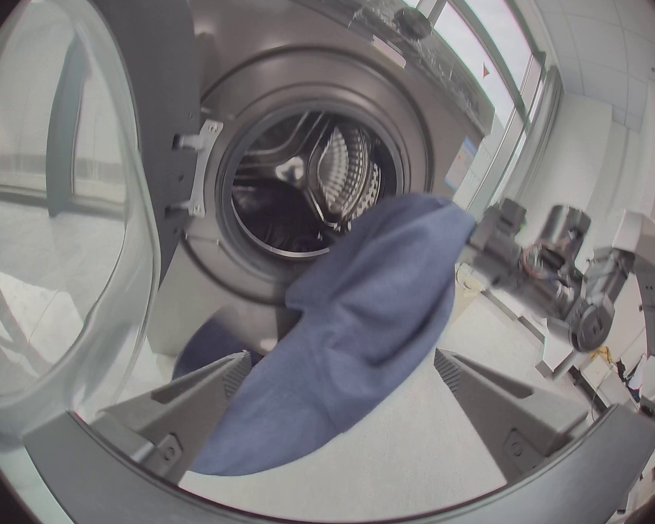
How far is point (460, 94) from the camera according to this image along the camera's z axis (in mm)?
241

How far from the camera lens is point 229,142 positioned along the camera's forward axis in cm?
21.5

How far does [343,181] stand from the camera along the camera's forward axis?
61.1cm

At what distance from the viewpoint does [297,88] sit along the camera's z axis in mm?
202

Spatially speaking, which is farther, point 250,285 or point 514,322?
point 514,322

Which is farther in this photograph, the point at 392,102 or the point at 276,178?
the point at 276,178

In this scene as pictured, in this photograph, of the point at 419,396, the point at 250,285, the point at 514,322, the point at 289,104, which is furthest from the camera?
the point at 514,322

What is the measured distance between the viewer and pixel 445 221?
15.7cm

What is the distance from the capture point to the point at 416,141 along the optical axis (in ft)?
0.961

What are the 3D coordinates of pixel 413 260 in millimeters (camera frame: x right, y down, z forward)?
(69, -1, 152)

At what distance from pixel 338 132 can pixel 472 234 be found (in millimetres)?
508

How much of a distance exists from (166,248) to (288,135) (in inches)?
16.69

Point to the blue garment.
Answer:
[362, 319]

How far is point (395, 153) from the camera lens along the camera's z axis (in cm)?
29.1

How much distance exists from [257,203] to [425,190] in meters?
0.450

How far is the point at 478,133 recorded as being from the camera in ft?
1.003

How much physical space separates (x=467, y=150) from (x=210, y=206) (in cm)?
49.7

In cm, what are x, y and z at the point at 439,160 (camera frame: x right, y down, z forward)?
(21.8, -19.7, 32.4)
